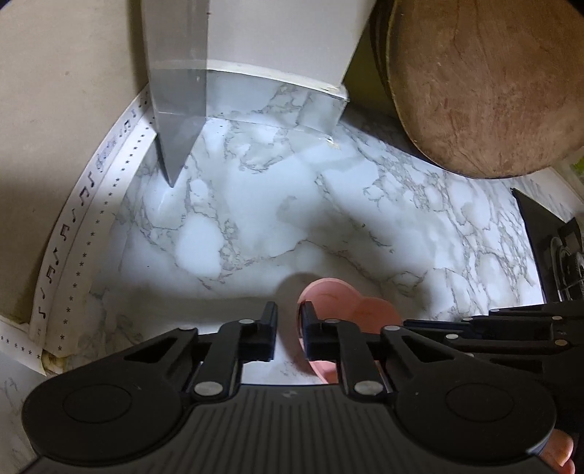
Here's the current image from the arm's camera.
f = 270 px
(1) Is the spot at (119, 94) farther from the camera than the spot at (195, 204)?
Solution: No.
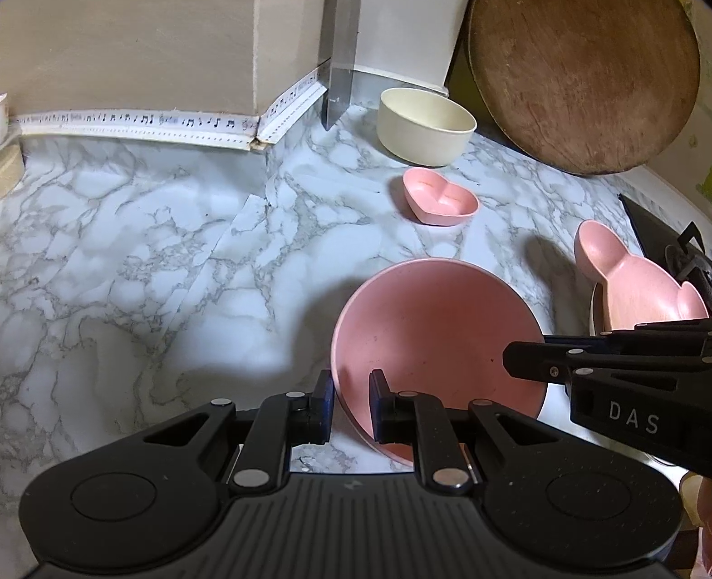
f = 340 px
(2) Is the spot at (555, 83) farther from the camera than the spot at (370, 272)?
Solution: Yes.
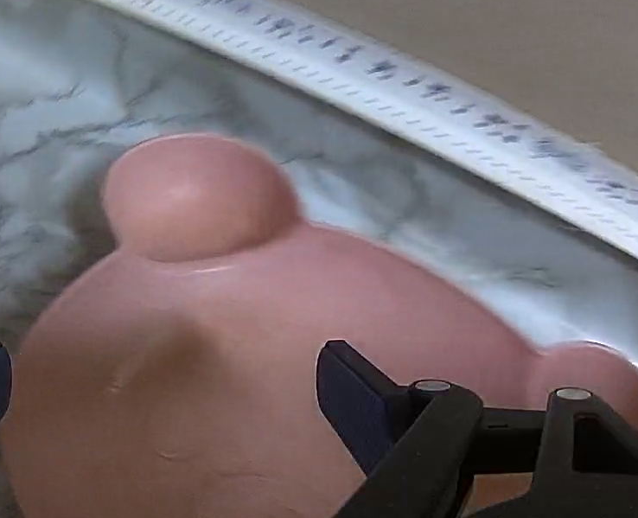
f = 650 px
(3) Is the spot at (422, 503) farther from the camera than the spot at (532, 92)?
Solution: No.
